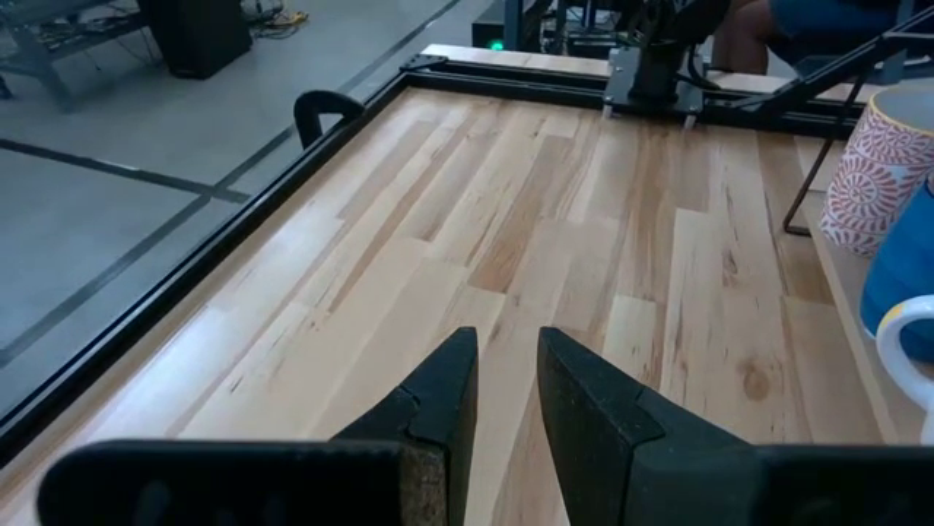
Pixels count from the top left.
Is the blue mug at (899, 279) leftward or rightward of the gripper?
right
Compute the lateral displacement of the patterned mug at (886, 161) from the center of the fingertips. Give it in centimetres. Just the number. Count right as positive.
+27.5
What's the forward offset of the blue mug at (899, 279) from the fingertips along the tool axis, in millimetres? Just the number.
175
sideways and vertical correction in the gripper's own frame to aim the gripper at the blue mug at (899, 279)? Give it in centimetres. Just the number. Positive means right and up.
(+25.6, -5.1)
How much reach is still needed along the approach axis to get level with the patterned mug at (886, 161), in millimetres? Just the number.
231
